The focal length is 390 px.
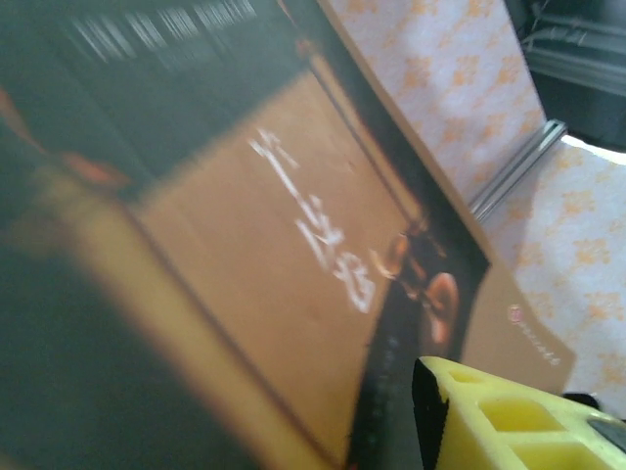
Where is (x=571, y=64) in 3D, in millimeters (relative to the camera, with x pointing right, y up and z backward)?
(1874, 1220, -2709)

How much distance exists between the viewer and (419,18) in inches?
19.49

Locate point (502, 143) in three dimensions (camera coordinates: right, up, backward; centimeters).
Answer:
(35.8, 17.0, -70.5)

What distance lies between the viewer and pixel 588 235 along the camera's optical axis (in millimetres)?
641

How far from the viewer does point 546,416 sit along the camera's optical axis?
2.53 inches

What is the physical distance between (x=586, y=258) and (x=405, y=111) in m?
0.39

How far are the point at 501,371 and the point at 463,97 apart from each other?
1.812 feet

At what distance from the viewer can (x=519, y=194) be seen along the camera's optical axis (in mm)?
740

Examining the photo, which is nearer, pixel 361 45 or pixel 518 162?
pixel 361 45

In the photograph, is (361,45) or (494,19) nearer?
(361,45)

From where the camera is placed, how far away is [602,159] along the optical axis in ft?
2.19

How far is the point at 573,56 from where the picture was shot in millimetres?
2629

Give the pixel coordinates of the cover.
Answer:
[284, 245]

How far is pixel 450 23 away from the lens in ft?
1.70

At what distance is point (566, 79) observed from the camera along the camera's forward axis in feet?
9.57

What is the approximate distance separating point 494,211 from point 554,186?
0.11 metres

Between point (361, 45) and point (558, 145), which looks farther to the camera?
point (558, 145)

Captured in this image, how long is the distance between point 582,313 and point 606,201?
196 mm
